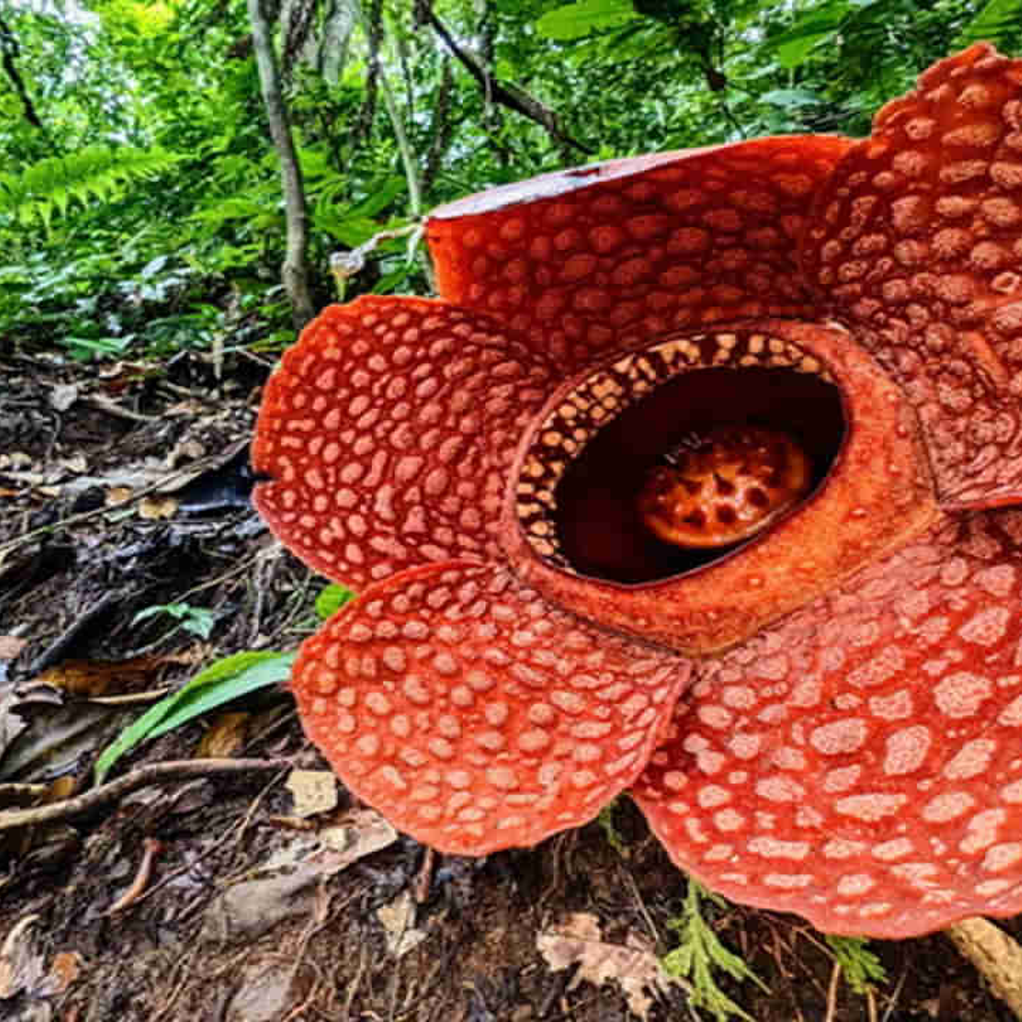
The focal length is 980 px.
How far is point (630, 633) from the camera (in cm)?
68.8
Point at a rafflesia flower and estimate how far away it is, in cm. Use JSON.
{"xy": [792, 511], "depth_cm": 65.8}
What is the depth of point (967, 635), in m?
0.565
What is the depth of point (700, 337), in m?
0.760
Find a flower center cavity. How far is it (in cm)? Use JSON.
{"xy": [677, 454], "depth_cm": 81.1}
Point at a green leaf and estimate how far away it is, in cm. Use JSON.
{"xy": [200, 699], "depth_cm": 88.1}
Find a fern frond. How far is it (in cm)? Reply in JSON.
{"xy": [61, 186], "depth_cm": 250.2}
